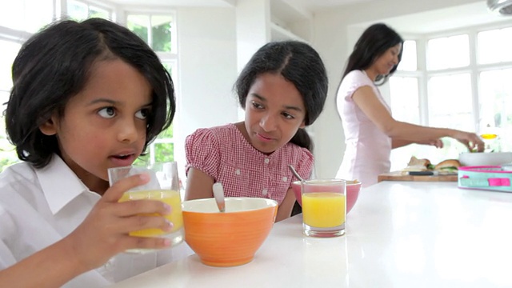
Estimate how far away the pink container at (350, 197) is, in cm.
84.2
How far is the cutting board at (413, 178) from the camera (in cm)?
165.4
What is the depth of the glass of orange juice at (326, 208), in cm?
71.1
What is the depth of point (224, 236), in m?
0.533
